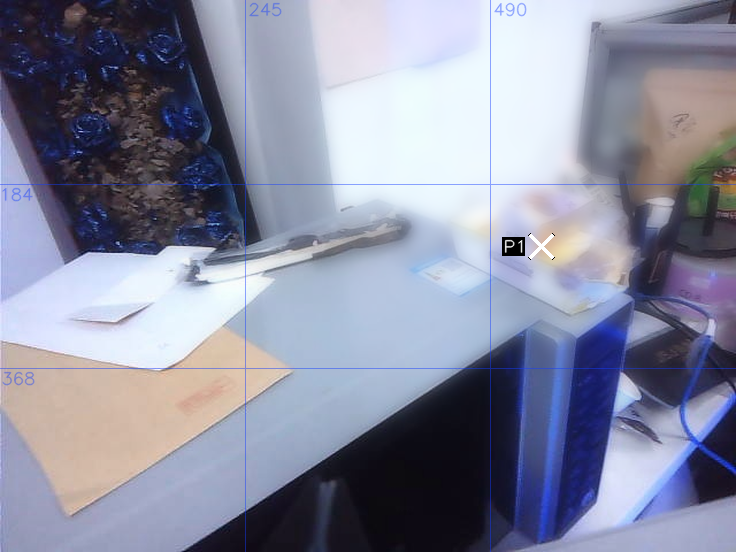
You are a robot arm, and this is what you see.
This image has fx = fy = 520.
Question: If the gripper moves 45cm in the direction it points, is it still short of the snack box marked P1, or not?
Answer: no

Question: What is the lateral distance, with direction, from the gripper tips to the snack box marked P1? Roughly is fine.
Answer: right by 13cm

